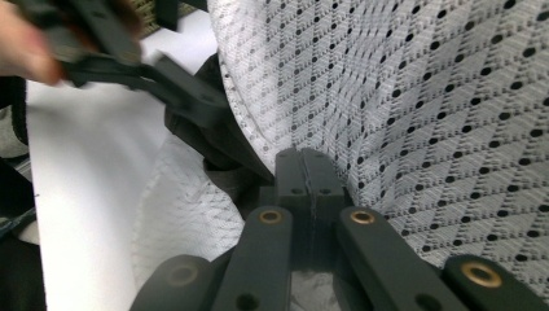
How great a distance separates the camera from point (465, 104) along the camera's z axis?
72 mm

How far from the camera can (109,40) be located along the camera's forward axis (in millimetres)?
127

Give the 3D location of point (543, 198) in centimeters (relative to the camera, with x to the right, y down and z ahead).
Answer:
(6.5, 1.1, 6.8)

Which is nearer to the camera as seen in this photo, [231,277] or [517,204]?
[231,277]

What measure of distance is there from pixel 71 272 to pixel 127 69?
12.9cm

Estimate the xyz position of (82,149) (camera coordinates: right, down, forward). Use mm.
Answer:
(-154, -4, 225)

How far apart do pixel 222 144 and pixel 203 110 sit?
0.080 ft

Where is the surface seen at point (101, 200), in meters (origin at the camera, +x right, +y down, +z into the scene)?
(-0.119, 0.031, 0.193)

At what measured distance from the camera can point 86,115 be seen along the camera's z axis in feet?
0.809

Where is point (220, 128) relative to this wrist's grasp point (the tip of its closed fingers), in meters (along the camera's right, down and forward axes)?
(-0.040, -0.022, 0.051)

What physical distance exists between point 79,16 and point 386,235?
0.155 meters

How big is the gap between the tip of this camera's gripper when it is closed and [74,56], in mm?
111

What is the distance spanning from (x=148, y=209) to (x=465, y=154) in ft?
0.534

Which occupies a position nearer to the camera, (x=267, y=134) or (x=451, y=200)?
(x=451, y=200)

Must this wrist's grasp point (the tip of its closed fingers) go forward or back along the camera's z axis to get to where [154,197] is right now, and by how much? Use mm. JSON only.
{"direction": "forward", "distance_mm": 60}

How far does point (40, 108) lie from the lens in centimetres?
26.7

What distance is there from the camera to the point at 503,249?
2.95 inches

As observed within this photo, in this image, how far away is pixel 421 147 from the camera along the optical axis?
80 mm

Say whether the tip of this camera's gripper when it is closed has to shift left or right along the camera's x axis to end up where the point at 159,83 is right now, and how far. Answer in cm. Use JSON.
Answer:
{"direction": "left", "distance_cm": 6.9}

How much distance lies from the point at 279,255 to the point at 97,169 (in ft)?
0.666

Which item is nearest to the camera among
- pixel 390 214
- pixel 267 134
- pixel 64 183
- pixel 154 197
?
pixel 390 214

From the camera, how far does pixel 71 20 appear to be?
0.429 feet

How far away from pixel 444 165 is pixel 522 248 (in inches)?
1.10

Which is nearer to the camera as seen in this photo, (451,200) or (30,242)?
(451,200)

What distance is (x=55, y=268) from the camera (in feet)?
0.570

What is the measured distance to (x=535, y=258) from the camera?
2.83 inches

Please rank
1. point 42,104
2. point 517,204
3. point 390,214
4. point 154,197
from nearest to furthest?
point 517,204
point 390,214
point 154,197
point 42,104
